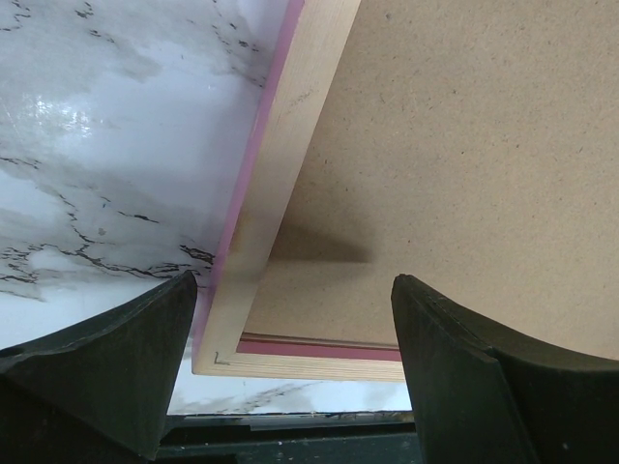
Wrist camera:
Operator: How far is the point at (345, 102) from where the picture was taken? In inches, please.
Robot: 5.3
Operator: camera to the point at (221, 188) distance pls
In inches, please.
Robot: 5.5
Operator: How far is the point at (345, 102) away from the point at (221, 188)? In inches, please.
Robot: 2.2
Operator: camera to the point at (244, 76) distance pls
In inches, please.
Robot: 4.8
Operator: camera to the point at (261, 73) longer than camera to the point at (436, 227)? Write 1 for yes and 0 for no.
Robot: 0
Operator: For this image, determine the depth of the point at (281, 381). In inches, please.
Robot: 8.1
